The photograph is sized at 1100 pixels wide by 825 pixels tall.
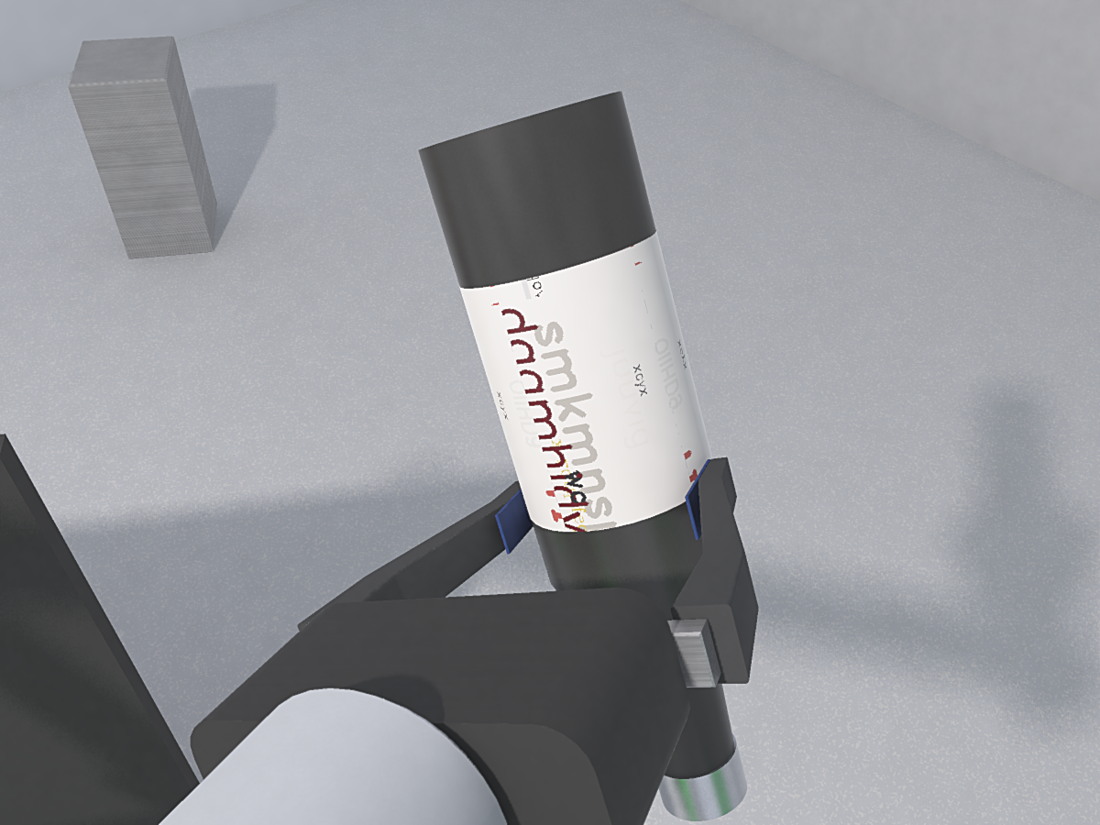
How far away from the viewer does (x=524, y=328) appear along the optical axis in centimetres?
26.7

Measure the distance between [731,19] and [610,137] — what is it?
3.142 m

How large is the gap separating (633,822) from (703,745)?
5.96 inches

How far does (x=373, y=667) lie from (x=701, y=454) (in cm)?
12.7

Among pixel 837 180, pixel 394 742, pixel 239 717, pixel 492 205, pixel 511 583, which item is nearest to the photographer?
pixel 394 742

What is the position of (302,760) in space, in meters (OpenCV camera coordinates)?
(-0.040, 0.056, 0.158)

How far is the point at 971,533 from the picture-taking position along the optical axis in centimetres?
174.0

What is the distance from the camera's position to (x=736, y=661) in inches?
8.14

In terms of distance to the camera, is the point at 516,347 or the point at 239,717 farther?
the point at 516,347

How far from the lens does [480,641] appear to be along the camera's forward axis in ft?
0.651

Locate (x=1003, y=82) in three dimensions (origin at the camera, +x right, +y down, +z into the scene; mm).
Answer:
(1174, -856, 2533)

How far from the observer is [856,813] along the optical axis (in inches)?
54.67

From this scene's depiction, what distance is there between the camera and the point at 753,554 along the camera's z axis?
169.6 cm

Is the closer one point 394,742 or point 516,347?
point 394,742

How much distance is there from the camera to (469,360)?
201.5cm

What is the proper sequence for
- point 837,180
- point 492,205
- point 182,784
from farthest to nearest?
point 837,180
point 182,784
point 492,205

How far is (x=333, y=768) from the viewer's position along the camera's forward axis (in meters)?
0.157

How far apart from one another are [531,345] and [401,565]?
73 millimetres

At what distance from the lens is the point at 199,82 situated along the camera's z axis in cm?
278.5

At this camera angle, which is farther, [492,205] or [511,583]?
[511,583]

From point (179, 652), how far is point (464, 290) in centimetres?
143.6

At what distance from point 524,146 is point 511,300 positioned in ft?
0.134

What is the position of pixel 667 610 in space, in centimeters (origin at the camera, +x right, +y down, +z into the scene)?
(3.5, 5.9, 29.1)
